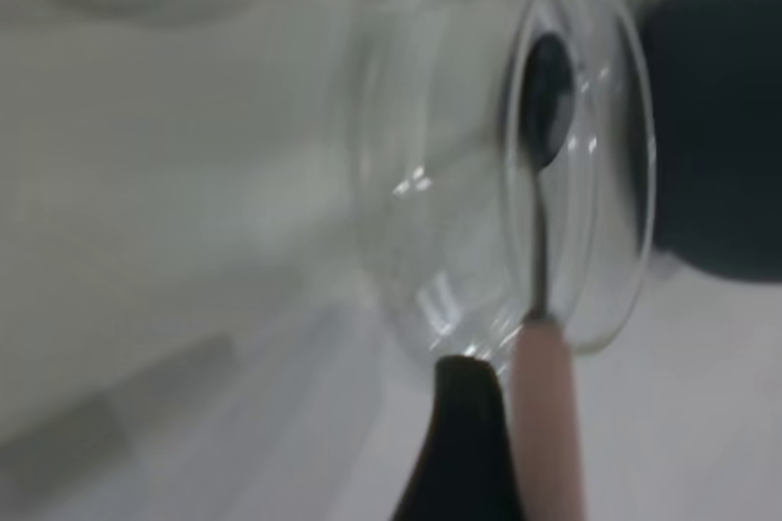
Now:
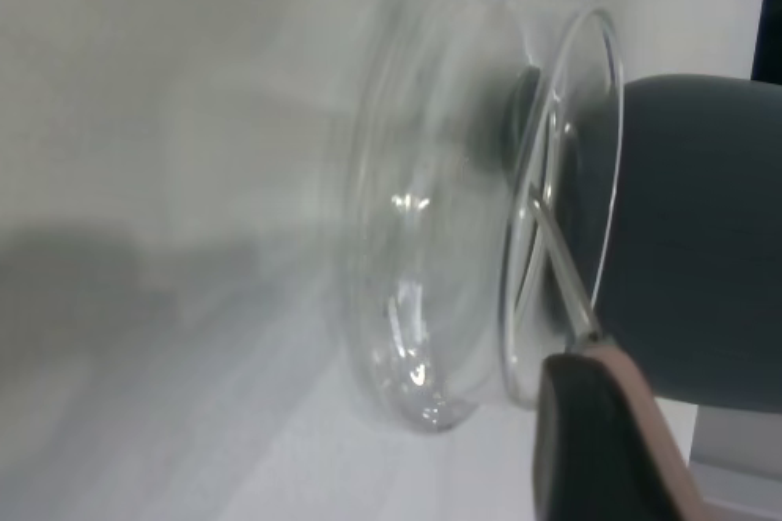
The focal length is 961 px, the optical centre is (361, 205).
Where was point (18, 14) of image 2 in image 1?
[41, 136]
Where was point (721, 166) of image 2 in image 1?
[781, 47]
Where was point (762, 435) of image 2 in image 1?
out of view
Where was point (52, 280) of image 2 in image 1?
[127, 326]
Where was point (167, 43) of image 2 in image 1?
[175, 113]
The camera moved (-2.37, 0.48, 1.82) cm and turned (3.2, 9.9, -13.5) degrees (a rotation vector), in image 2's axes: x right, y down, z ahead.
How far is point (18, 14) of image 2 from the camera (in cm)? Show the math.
Match in image 1: (41, 136)
Lens distortion: small
Corrected for the turn = (41, 136) rotated by (-3.2, -9.9, 13.5) degrees = (-132, 88)
Parallax in x = -132 - 18 = -150 px
Pixels from centre = -132 - 361 = -493 px
Depth = (focal length * move right - pixels from centre * move ahead) / parallax = (961 * (-2.37) - (-493) * 1.82) / (-150) = (-2277.57 - (-897.26)) / (-150) = -1380.31 / (-150) = 9.2 cm
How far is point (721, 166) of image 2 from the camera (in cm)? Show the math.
Match in image 1: (781, 47)
Lens distortion: small
Corrected for the turn = (781, 47) rotated by (-3.2, -9.9, 13.5) degrees = (612, 186)
Parallax in x = 612 - 721 = -109 px
Pixels from centre = 612 - 361 = 251 px
Depth = (focal length * move right - pixels from centre * move ahead) / parallax = (961 * (-2.37) - 251 * 1.82) / (-109) = (-2277.57 - 456.82) / (-109) = -2734.39 / (-109) = 25.1 cm
